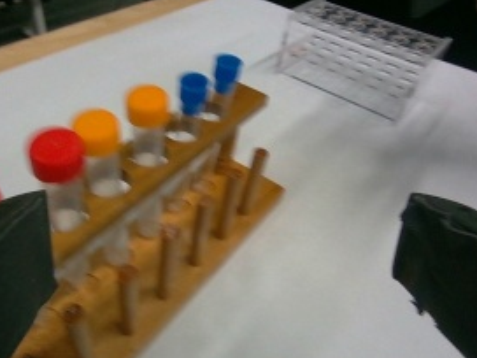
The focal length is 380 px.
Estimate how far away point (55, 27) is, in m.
1.93
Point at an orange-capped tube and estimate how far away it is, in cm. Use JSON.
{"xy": [95, 127], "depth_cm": 16.1}
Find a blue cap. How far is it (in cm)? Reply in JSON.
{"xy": [193, 83], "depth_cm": 20.0}
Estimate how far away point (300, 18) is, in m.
0.42
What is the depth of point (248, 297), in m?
0.25
